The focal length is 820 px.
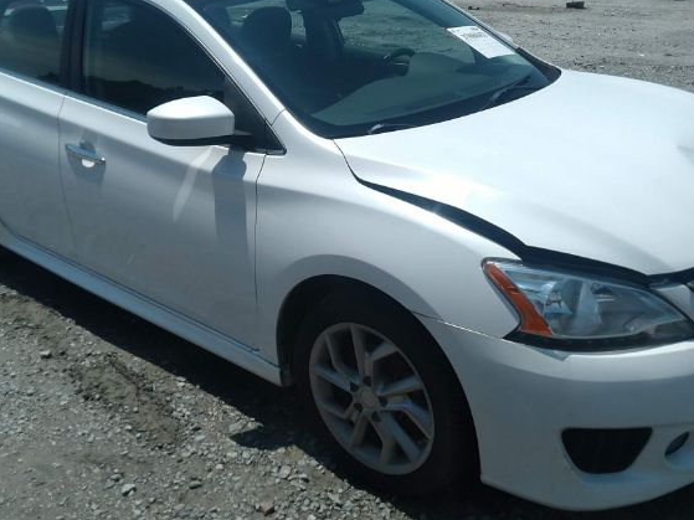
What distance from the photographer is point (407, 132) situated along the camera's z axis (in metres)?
2.89

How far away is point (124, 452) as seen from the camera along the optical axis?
3.19 meters

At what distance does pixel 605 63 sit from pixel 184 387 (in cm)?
874

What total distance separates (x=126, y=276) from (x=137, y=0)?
1175 mm

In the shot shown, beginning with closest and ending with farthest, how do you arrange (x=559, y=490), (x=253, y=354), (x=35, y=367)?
(x=559, y=490)
(x=253, y=354)
(x=35, y=367)

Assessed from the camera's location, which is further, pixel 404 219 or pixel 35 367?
pixel 35 367

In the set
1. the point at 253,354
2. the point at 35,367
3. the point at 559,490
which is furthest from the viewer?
the point at 35,367

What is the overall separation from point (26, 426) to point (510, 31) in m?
12.9

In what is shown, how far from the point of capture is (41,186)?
12.7ft

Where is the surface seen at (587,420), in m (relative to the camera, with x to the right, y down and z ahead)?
(0.67, 0.44, 2.29)

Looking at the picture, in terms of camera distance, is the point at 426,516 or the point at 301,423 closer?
the point at 426,516

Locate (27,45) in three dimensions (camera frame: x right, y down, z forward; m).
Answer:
(-1.58, -1.07, 4.06)

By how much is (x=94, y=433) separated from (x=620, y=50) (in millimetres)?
10618

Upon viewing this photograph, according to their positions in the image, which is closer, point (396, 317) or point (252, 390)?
point (396, 317)

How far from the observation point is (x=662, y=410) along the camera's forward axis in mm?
2283

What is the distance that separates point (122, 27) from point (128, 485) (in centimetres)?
189

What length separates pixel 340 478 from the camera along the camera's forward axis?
2.98m

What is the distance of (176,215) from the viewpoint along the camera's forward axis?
10.4ft

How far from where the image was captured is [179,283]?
10.8ft

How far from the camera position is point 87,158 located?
3.52 m

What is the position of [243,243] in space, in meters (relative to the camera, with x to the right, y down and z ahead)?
(-0.37, -0.06, 2.94)

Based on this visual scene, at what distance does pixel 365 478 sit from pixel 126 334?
67.7 inches

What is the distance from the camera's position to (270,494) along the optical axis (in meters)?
2.92
